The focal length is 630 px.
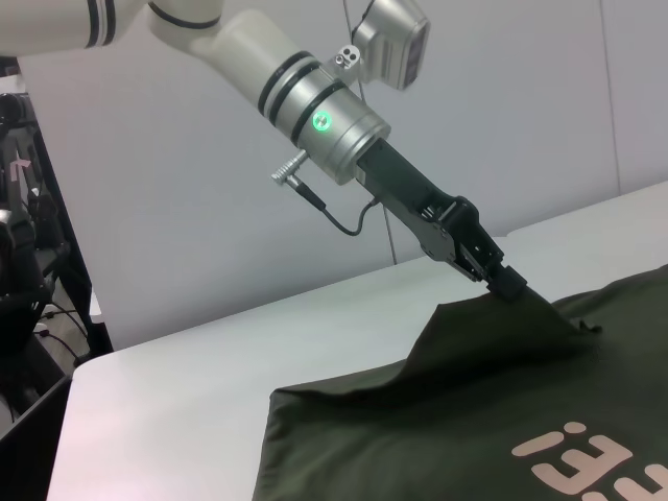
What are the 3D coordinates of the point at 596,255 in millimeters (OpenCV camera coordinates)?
(306, 3, 759)

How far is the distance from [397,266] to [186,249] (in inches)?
11.37

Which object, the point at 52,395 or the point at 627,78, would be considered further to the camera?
the point at 627,78

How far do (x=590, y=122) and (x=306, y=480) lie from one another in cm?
75.7

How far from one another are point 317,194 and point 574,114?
416mm

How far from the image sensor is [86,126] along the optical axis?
0.76 m

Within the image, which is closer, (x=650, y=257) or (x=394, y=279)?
(x=650, y=257)

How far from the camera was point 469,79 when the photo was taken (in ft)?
2.94

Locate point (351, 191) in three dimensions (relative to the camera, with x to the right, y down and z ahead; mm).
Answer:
(16, -84, 874)

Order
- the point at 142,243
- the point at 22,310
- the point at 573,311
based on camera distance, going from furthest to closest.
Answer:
1. the point at 22,310
2. the point at 142,243
3. the point at 573,311

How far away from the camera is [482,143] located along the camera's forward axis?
92.2cm

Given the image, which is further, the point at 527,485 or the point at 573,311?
the point at 573,311

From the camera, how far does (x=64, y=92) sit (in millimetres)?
749

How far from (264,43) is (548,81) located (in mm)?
575

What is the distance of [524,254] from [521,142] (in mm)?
206

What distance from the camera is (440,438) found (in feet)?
1.48

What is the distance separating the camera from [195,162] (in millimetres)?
808

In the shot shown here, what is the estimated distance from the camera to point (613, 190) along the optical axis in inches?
39.69

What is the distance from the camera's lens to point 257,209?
2.763 feet

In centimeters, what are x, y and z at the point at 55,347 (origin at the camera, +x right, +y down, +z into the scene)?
(-82.5, 27.5, 185.2)

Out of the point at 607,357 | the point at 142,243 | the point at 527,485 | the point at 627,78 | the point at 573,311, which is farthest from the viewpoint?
the point at 627,78

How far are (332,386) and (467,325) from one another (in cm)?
13.3

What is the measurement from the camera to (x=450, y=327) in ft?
1.74
